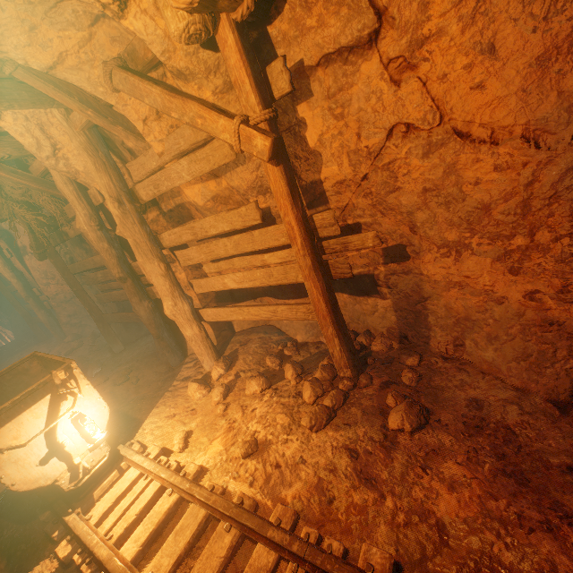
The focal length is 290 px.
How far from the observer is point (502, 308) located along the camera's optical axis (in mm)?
2545

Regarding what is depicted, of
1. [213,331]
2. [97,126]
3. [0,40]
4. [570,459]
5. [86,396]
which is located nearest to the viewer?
[570,459]

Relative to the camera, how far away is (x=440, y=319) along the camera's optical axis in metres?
3.12

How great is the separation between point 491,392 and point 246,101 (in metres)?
3.35

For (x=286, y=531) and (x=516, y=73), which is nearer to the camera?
(x=516, y=73)

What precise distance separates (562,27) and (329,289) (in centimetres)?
239

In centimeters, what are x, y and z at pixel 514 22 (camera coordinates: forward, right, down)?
(179, 142, -165)

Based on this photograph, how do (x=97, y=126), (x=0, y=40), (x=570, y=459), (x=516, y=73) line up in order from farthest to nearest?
(x=97, y=126), (x=0, y=40), (x=570, y=459), (x=516, y=73)

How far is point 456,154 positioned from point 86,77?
11.3ft

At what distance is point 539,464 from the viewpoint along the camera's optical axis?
215cm

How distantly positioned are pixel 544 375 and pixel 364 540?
1.96 m

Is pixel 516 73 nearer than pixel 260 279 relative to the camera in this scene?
Yes

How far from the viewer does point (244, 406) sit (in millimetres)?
3809

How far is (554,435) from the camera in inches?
86.7

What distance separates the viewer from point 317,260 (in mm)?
2881

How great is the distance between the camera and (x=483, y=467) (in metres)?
2.27

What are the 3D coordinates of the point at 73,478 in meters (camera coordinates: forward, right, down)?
(3.06, -2.27, 2.05)

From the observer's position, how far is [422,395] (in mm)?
3023

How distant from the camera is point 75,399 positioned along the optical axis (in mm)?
3102

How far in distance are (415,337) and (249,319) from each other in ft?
7.34

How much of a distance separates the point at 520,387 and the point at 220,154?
3620mm

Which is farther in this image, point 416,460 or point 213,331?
point 213,331

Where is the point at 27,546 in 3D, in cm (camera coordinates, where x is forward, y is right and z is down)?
(311, -281, 282)
